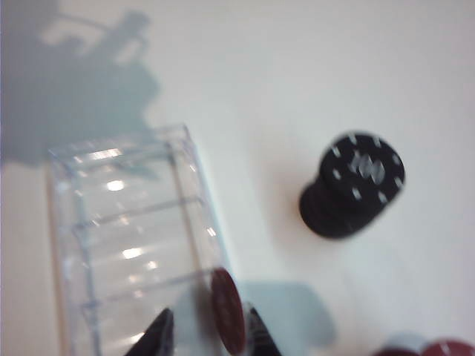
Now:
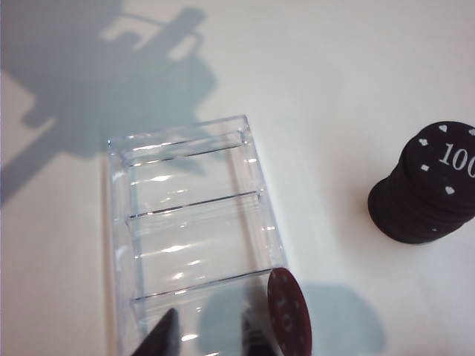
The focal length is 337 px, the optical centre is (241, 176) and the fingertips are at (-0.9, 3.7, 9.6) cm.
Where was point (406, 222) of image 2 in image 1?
[328, 221]
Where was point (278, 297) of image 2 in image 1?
[219, 295]
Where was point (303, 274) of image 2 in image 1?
[243, 272]
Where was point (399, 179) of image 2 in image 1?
[319, 184]
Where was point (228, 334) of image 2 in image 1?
[178, 332]
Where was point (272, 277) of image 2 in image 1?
[213, 277]
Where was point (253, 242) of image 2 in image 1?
[197, 244]
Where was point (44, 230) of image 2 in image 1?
out of view
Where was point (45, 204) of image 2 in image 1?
out of view
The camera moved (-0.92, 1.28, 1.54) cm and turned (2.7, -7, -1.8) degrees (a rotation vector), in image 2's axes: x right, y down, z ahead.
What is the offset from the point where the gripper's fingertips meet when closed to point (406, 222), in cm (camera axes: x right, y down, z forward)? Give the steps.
In image 1: (328, 221)
Lens distortion: small
Without the rotation = (328, 221) rotated by (-2.7, 7, 1.8) degrees = (373, 243)
Disparity in x = 373 − 406 = -33 px
Pixels from centre = 373 − 241 = 132 px
Depth = (focal length × move right − pixels from centre × move ahead) / disparity = (337 × (-0.92) − 132 × 1.54) / (-33) = (-310.04 − 203.28) / (-33) = -513.32 / (-33) = 15.6 cm
Right of the camera = (x − centre x) × depth / focal length = (406 − 241) × 15.6 / 337 = 7.6 cm
Down from the camera = (y − centre y) × depth / focal length = (222 − 176) × 15.6 / 337 = 2.1 cm
Offset = (right, down, depth) − fingertips = (7.6, 2.1, 15.6) − (-0.9, 3.7, 9.6) = (8.5, -1.6, 6.0) cm
Between the fingers? no
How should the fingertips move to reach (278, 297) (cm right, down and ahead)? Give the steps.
In image 1: (219, 295)
Lens distortion: small
Without the rotation = (219, 295) rotated by (-2.7, 7, 1.8) degrees = (256, 313)
Disparity in x = 256 − 278 = -22 px
Pixels from centre = 256 − 241 = 15 px
Depth = (focal length × move right − pixels from centre × move ahead) / disparity = (337 × (-0.92) − 15 × 1.54) / (-22) = (-310.04 − 23.1) / (-22) = -333.14 / (-22) = 15.1 cm
Right of the camera = (x − centre x) × depth / focal length = (278 − 241) × 15.1 / 337 = 1.7 cm
Down from the camera = (y − centre y) × depth / focal length = (297 − 176) × 15.1 / 337 = 5.4 cm
Offset = (right, down, depth) − fingertips = (1.7, 5.4, 15.1) − (-0.9, 3.7, 9.6) = (2.6, 1.7, 5.5) cm
Between the fingers? no
